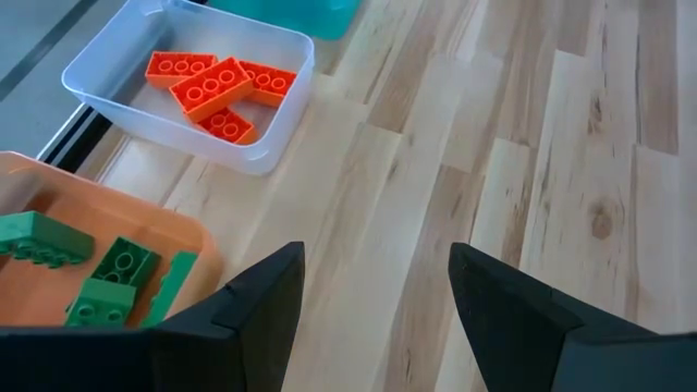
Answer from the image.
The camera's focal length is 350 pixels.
How broad is the orange block seen at (219, 86)?
A) 2.2 centimeters
B) 3.9 centimeters
C) 1.2 centimeters
B

How much length does the orange block seen at (219, 86) have?
A) 3.0 centimeters
B) 13.9 centimeters
C) 6.5 centimeters
D) 1.4 centimeters
C

How far does the red-orange block seen at (274, 80) sit from the green brick seen at (102, 304)?
A) 47.6 centimeters
B) 23.0 centimeters
C) 98.5 centimeters
B

